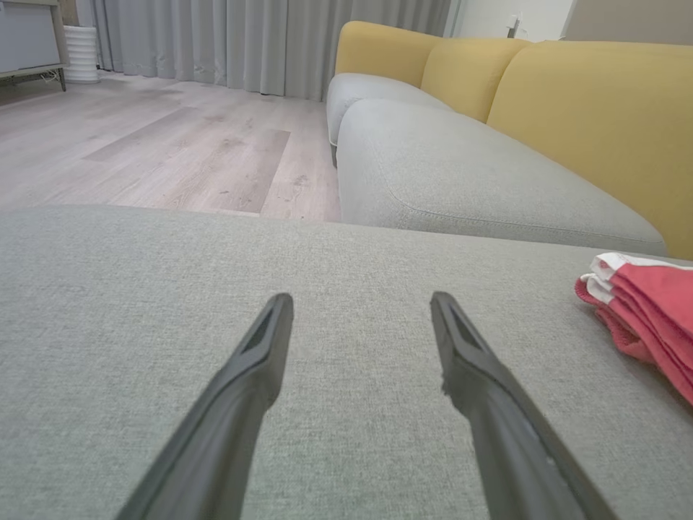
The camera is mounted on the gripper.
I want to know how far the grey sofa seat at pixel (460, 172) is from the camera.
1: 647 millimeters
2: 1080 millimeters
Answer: 1
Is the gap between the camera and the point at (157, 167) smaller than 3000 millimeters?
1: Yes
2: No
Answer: 1
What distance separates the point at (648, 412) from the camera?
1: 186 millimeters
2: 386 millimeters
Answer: 1
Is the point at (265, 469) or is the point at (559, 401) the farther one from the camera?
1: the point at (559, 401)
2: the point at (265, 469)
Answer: 1
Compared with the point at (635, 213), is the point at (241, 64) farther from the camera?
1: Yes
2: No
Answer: 1
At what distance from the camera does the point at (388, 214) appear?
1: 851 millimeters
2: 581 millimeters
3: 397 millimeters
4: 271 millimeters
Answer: 2
